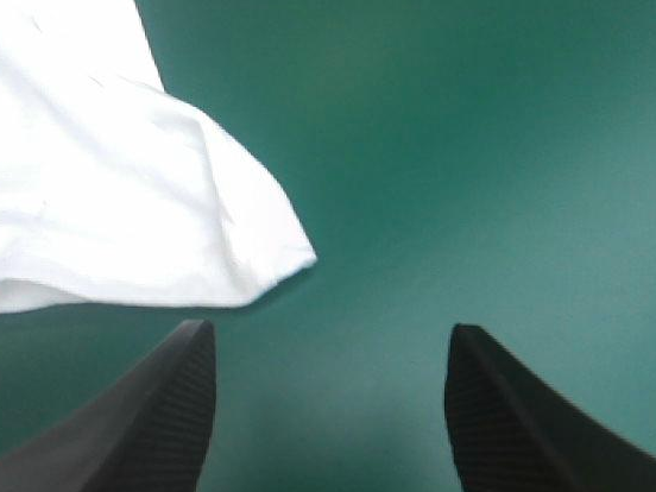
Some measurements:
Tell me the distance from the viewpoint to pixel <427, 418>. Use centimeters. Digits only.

19.1

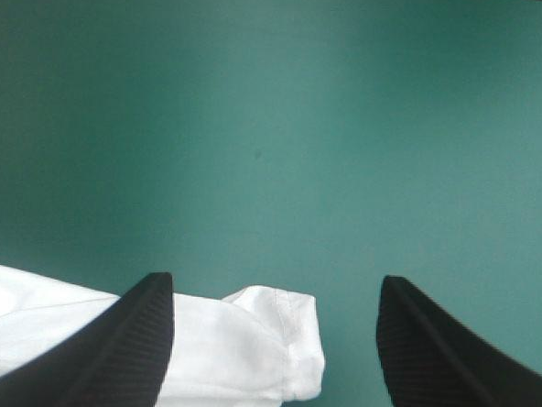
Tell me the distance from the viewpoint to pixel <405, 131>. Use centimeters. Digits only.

27.7

